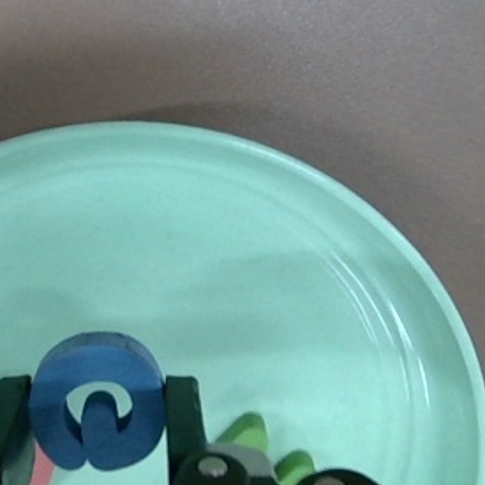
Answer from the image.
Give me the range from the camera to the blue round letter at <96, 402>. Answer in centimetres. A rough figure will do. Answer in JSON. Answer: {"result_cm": 15}
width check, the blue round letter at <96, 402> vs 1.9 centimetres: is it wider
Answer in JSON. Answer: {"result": true}
